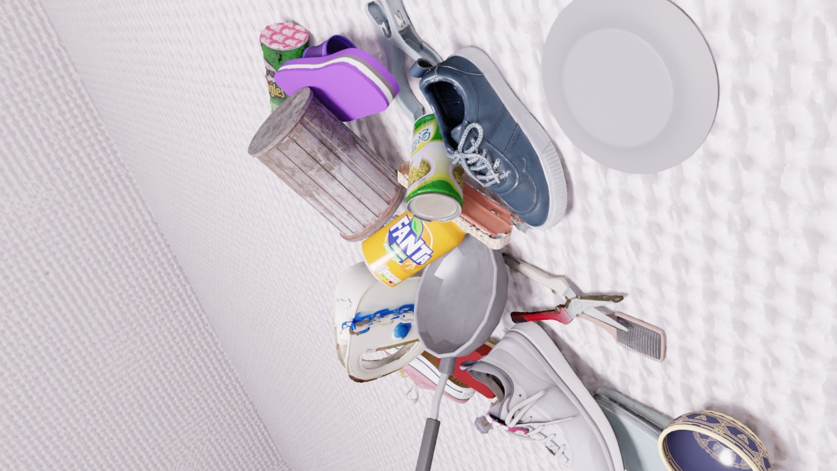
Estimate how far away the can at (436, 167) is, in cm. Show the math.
Edge pixels: (433, 113), (423, 220)
Actual size parallel to the image plane ≈ 12.9 cm
Size in pixels = √((433 − 423)² + (220 − 113)²) = 107 px
Focal length ≈ 600 px
Distance = focal length × actual size ÷ size in pixels = 600 × 12.9 ÷ 107 = 72.3 cm
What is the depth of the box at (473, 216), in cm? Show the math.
Edge pixels: (402, 162), (510, 240)
Actual size parallel to the image plane ≈ 17.0 cm
Size in pixels = √((510 − 402)² + (240 − 162)²) = 133 px
Distance = focal length × actual size ÷ size in pixels = 600 × 17.0 ÷ 133 = 76.7 cm
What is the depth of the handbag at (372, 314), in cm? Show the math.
Edge pixels: (361, 261), (361, 382)
Actual size parallel to the image plane ≈ 18.9 cm
Size in pixels = 382 − 261 = 121 px
Distance = focal length × actual size ÷ size in pixels = 600 × 18.9 ÷ 121 = 93.7 cm
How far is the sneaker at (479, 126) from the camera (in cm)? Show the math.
Edge pixels: (420, 58), (548, 227)
Actual size parallel to the image plane ≈ 23.6 cm
Size in pixels = √((548 − 420)² + (227 − 58)²) = 212 px
Distance = focal length × actual size ÷ size in pixels = 600 × 23.6 ÷ 212 = 66.8 cm
